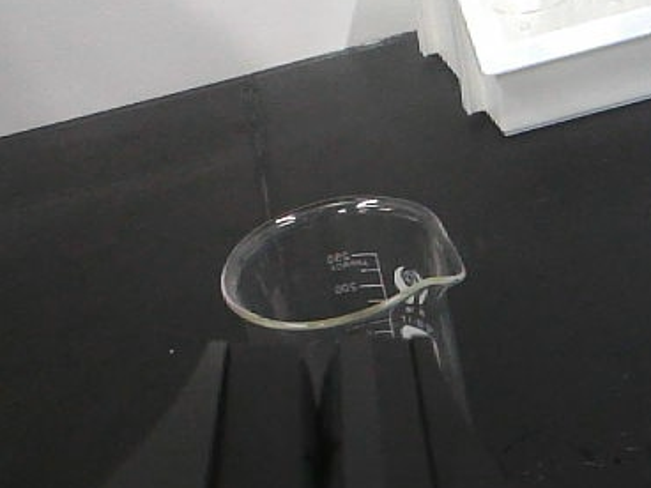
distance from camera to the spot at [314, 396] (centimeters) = 10.2
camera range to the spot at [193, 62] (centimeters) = 78.6
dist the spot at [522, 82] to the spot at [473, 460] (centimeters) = 47.8
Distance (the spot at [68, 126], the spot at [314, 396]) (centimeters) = 72.7
